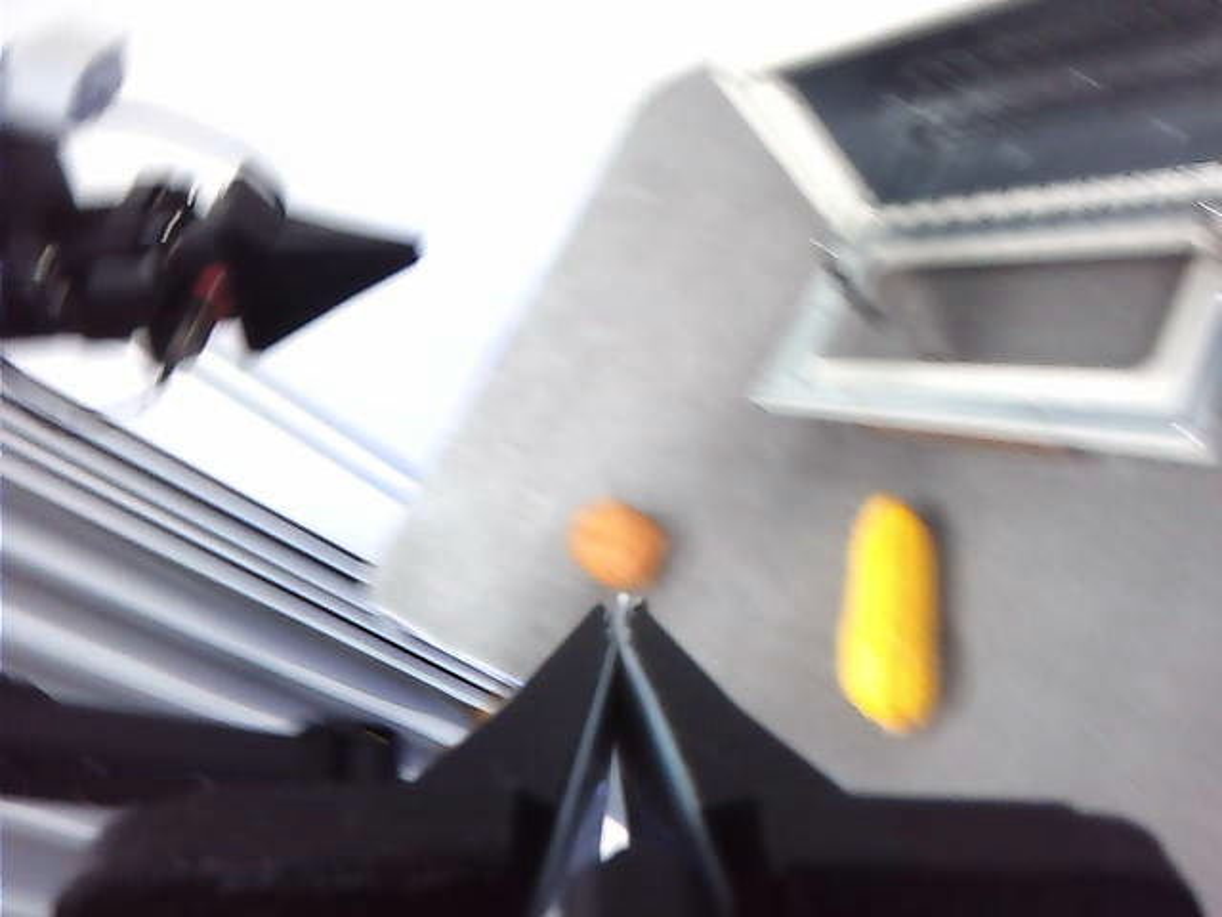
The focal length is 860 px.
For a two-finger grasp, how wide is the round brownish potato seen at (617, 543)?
7.6 cm

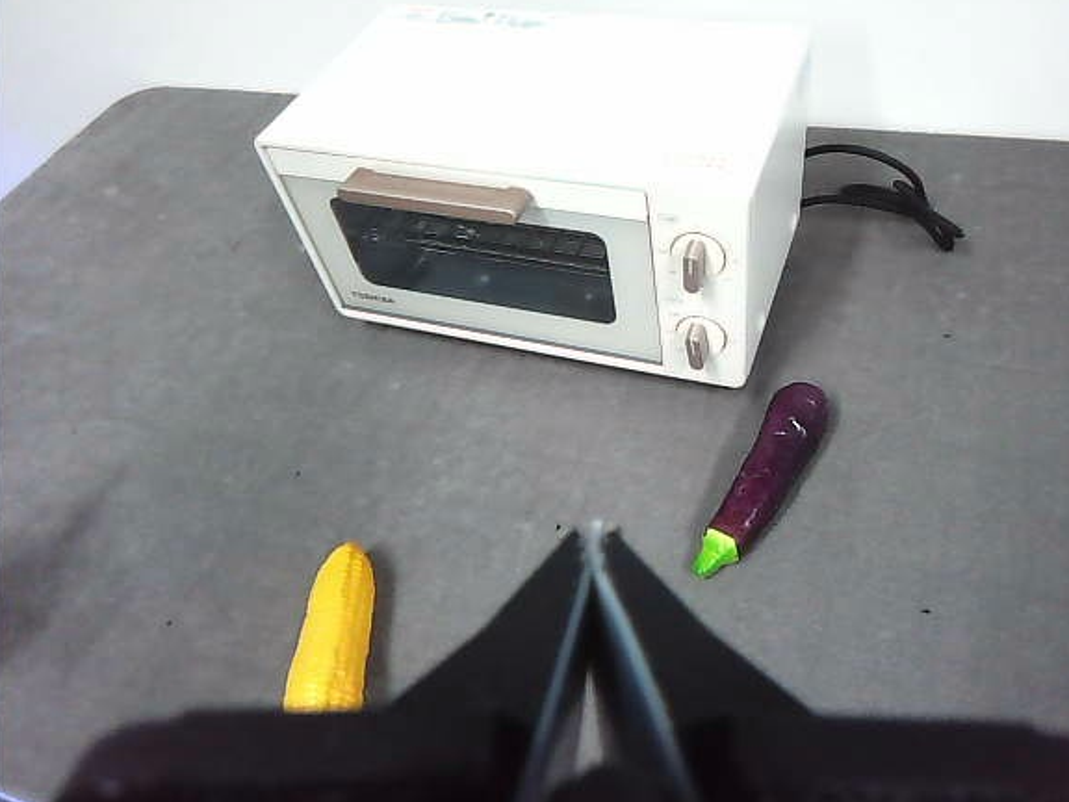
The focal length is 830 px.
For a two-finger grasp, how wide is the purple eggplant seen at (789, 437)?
3.5 cm

